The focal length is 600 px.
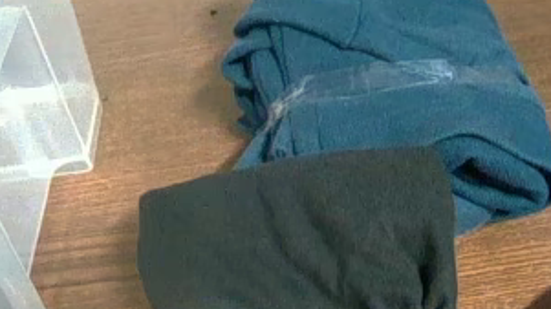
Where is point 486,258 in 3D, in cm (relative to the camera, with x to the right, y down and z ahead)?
(9.3, 4.6, 25.5)

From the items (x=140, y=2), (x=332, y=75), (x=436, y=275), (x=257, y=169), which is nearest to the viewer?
(x=436, y=275)

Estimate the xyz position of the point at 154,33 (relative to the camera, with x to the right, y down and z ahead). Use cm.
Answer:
(-8.1, -8.1, 41.8)

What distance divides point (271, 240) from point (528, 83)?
14.1 cm

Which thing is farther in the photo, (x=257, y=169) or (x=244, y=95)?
(x=244, y=95)

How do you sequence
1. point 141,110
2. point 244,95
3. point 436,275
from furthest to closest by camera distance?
point 141,110 → point 244,95 → point 436,275

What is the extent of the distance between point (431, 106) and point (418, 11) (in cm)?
6.7

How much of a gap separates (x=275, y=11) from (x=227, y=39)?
12.4 centimetres

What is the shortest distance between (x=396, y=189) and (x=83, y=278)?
0.503 feet

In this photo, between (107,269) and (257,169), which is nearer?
(257,169)

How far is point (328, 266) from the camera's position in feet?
0.652

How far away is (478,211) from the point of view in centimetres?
24.7

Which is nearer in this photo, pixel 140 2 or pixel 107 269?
pixel 107 269

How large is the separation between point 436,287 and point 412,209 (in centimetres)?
2.8

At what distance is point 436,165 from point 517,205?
57 mm

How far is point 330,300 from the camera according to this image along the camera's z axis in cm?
19.4

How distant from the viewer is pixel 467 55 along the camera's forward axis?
0.892 ft

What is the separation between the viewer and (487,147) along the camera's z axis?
8.97 inches

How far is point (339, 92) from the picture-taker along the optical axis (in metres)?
0.259

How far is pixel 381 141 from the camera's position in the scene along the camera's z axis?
23.2cm

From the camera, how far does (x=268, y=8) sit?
28.9 centimetres

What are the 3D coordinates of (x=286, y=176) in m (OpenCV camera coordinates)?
(0.004, 0.008, 0.219)

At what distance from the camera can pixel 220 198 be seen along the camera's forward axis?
22.4cm
